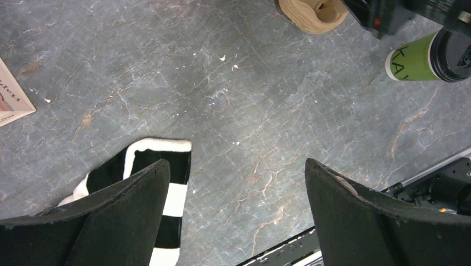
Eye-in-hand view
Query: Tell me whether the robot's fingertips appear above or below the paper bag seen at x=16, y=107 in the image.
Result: Below.
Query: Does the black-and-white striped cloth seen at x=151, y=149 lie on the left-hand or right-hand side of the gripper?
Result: Left.
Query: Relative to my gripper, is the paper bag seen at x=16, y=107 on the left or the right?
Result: Left.
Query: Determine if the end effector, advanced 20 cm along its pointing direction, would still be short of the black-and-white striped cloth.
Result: Nope.
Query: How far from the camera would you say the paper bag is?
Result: 30.9 cm.
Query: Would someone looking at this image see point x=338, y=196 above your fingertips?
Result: Nope.
